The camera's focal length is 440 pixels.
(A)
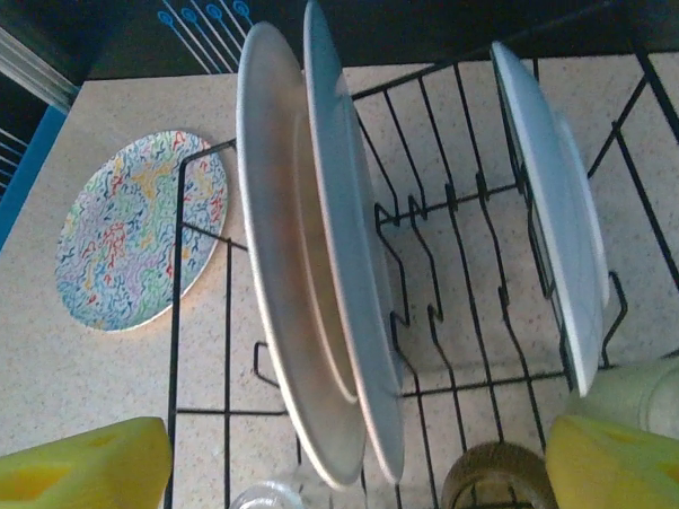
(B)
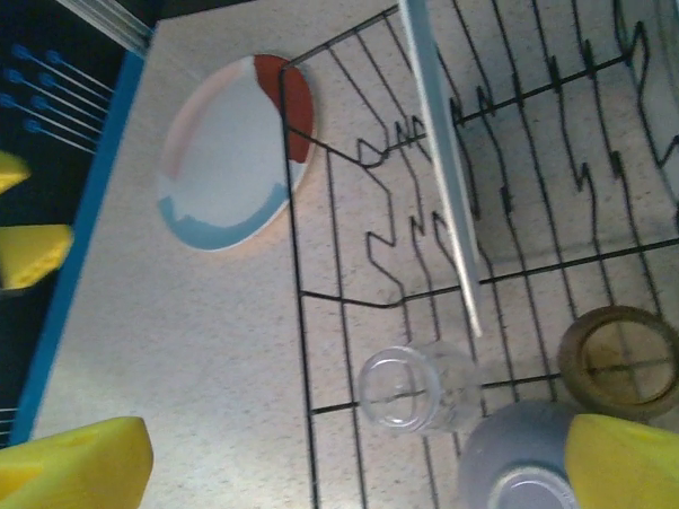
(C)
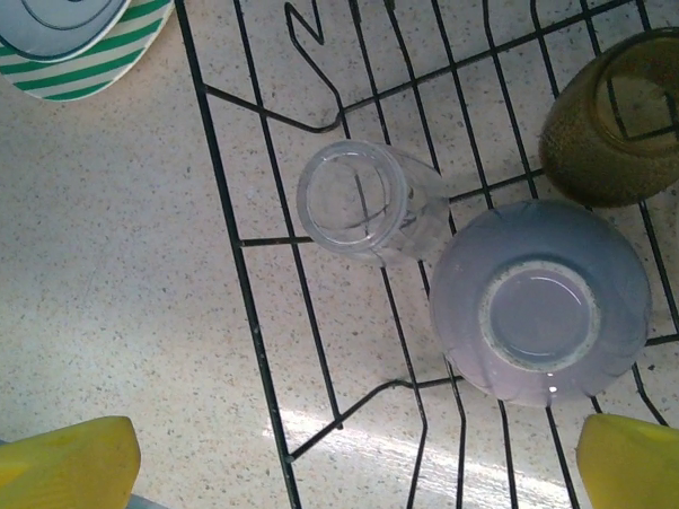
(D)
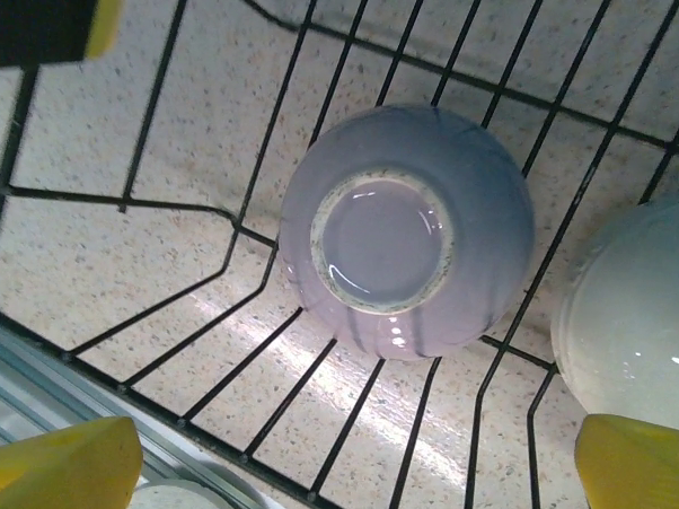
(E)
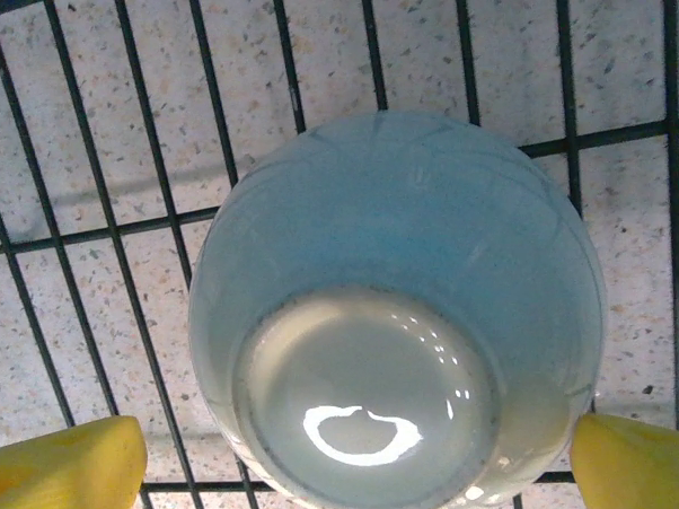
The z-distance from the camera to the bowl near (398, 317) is 7.6 centimetres.
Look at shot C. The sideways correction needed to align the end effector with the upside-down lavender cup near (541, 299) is 8.3 centimetres right.
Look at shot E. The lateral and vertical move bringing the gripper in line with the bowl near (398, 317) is 0.7 centimetres right and 3.2 centimetres up.
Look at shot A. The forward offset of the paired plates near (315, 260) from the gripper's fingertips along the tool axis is 10.4 centimetres.
